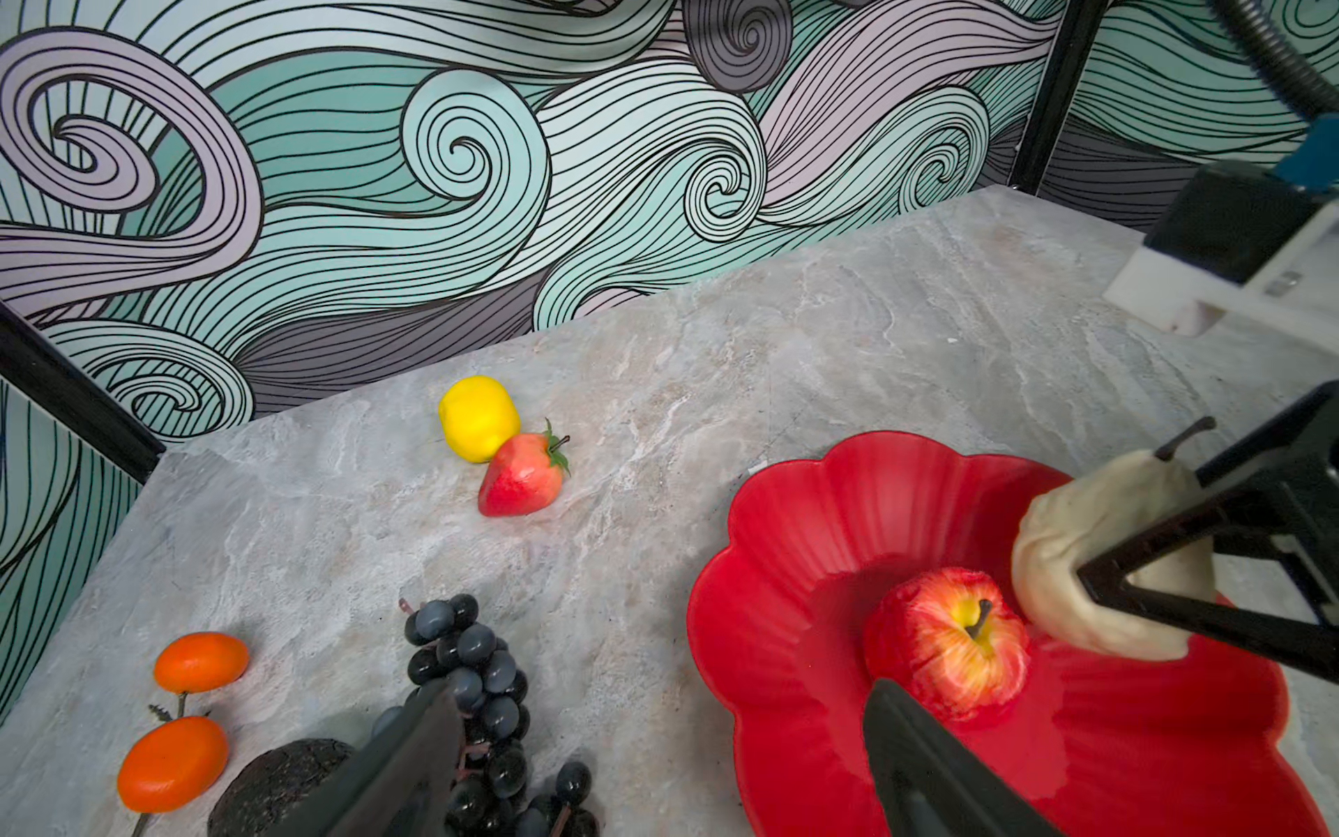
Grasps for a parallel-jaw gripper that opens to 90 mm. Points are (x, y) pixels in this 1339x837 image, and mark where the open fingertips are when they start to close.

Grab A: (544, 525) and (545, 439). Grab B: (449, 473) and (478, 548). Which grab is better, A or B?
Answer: A

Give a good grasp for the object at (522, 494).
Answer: [[478, 481], [577, 478]]

